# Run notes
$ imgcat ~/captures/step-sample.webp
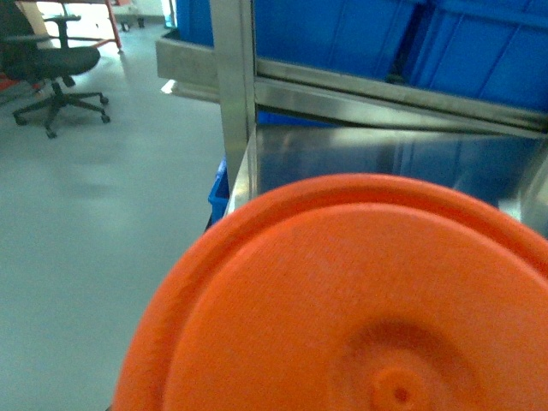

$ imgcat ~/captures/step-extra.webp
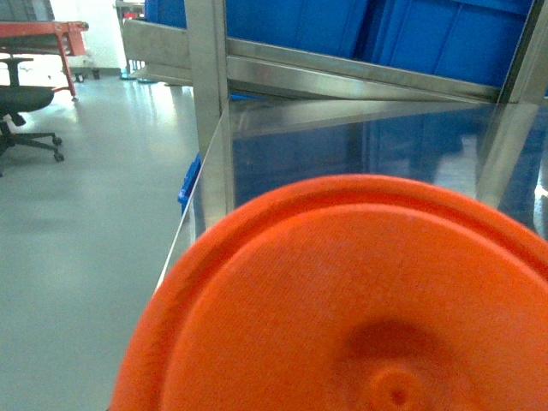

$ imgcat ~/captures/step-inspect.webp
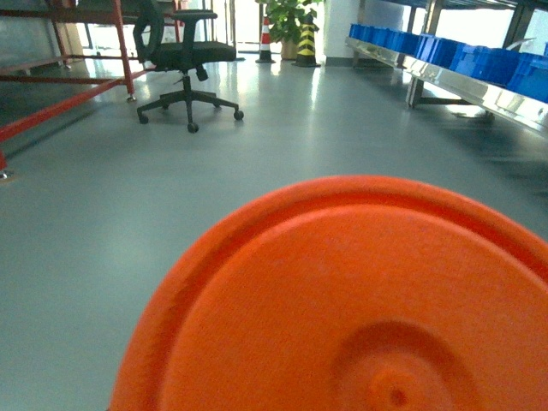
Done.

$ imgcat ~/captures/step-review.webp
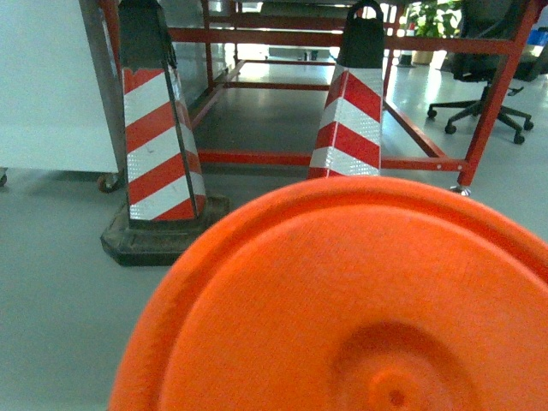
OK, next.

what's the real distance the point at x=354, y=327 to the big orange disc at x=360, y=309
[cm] They're about 0.5 cm apart.
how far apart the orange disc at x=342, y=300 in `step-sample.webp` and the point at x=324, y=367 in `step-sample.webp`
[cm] Roughly 1.6 cm.
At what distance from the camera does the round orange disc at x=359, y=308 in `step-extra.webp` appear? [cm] 6.6 cm or so.
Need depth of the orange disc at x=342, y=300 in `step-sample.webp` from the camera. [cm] The orange disc at x=342, y=300 in `step-sample.webp` sits about 8.2 cm away.
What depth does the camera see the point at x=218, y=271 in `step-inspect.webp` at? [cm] I'd say 10.5 cm.
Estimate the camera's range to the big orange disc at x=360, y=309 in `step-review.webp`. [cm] 9.4 cm.
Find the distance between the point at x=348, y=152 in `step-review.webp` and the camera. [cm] About 95.9 cm from the camera.
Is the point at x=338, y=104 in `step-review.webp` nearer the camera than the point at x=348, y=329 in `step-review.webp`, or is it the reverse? Going with the point at x=348, y=329 in `step-review.webp`.
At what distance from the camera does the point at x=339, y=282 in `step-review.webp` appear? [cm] 9.7 cm, roughly.
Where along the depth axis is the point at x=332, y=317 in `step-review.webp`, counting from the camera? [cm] It's about 9.4 cm away.
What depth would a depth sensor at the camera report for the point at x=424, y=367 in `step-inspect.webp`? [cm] Close to 9.4 cm.
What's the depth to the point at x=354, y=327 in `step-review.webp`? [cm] The camera is 9.3 cm from the point at x=354, y=327 in `step-review.webp`.
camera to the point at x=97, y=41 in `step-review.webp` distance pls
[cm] Around 107.1 cm.
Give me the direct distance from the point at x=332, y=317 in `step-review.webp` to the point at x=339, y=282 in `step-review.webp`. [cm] Around 1.0 cm.
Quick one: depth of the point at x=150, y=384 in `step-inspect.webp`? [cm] Estimated at 9.6 cm.
